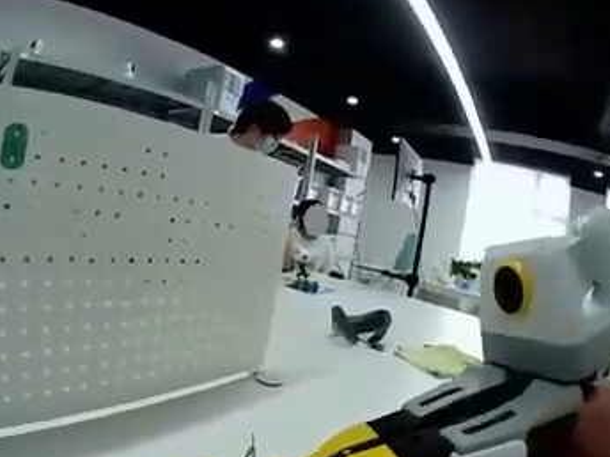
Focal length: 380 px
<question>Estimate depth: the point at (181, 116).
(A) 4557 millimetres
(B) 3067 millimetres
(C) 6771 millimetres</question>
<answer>(B) 3067 millimetres</answer>
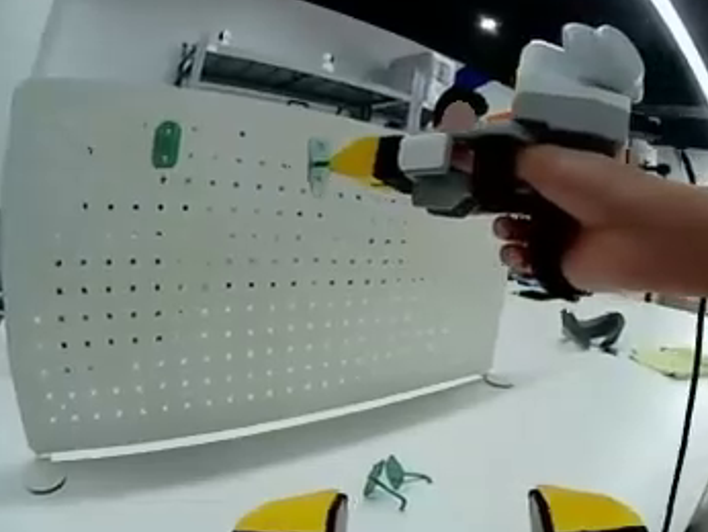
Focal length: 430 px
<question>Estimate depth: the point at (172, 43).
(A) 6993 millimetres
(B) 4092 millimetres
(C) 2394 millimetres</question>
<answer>(C) 2394 millimetres</answer>
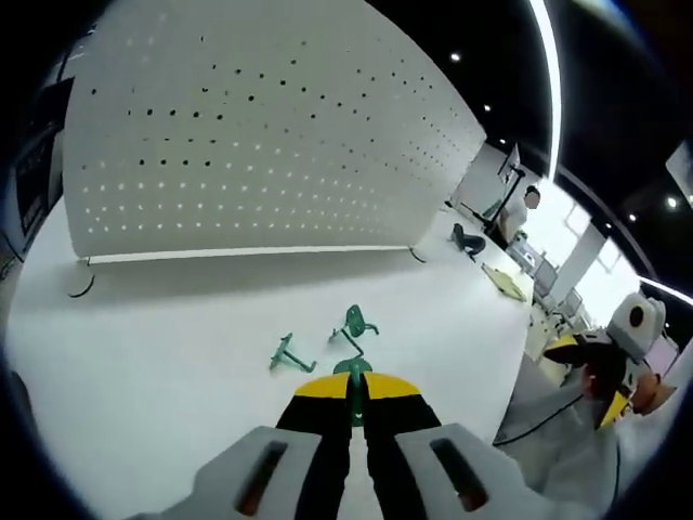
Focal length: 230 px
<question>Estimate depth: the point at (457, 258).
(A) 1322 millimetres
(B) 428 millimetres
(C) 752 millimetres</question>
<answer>(C) 752 millimetres</answer>
